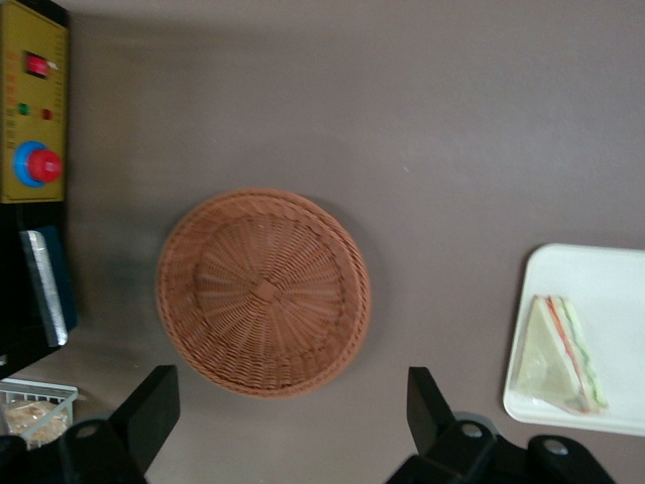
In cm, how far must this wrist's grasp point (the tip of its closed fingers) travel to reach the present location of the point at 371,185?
39.9

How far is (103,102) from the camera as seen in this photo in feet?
1.783

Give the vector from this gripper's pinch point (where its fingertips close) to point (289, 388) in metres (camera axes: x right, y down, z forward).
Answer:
(-0.037, 0.143, 0.377)

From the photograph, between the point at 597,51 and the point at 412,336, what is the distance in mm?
430

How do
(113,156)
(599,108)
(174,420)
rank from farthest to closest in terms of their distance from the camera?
(113,156)
(599,108)
(174,420)

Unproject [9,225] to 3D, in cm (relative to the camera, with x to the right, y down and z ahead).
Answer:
(-38.0, -2.6, 46.8)

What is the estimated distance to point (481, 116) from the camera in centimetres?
50.0

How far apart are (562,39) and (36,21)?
638 mm

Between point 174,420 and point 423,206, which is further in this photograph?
point 423,206

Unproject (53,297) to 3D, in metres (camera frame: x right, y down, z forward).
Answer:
(-0.343, 0.064, 0.491)

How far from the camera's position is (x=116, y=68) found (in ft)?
1.750

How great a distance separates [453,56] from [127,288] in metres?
0.564

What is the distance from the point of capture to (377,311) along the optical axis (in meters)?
0.565

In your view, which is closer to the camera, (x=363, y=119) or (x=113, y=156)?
(x=363, y=119)

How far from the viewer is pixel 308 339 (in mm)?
567

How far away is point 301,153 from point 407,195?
0.505 ft

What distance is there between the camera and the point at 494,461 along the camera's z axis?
3.83 inches

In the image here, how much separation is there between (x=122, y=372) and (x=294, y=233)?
36.9 cm

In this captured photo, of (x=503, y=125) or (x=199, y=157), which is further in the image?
(x=199, y=157)

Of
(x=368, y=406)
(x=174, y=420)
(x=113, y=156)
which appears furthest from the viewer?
(x=368, y=406)

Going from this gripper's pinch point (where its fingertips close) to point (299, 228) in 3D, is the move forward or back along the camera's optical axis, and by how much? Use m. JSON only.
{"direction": "forward", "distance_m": 0.376}

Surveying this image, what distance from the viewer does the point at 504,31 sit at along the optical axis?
1.573 ft

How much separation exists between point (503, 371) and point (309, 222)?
1.163 ft

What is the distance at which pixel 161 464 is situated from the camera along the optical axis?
2.142ft

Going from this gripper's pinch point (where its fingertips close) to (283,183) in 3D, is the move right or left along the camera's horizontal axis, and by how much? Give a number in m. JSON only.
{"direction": "left", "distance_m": 0.045}

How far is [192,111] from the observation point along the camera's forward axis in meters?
0.534

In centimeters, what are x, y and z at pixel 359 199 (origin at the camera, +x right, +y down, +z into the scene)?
(4.7, -6.6, 53.5)
